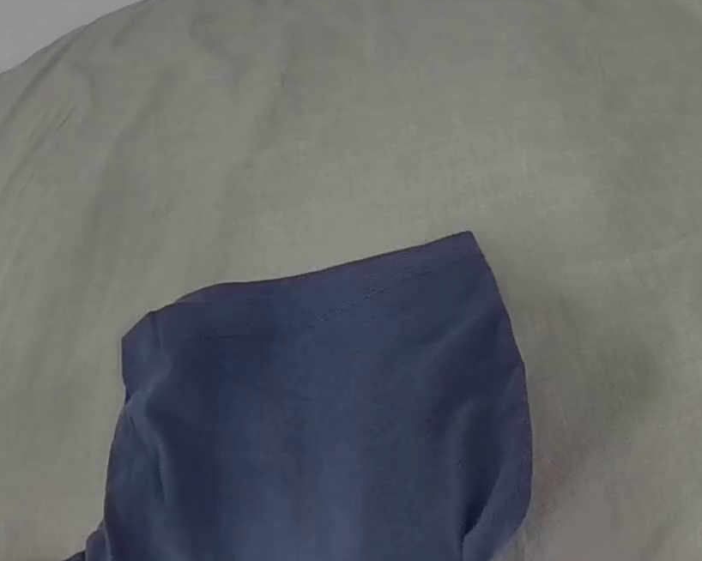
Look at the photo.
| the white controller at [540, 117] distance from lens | No white controller visible. |
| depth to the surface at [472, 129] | 25.8 centimeters. |
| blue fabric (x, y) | [316, 470] |
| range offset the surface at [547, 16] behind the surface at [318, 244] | 9.4 centimeters. |
